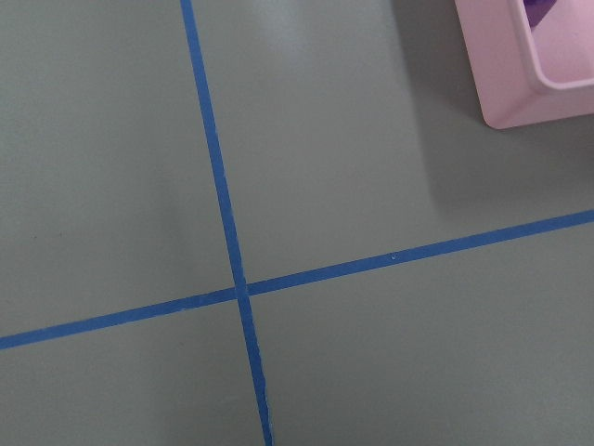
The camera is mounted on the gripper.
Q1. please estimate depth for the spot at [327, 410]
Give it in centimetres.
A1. 34.7 centimeters

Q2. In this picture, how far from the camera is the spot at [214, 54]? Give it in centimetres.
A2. 38.6 centimeters

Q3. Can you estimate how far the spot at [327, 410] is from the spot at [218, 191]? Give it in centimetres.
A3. 20.1 centimeters

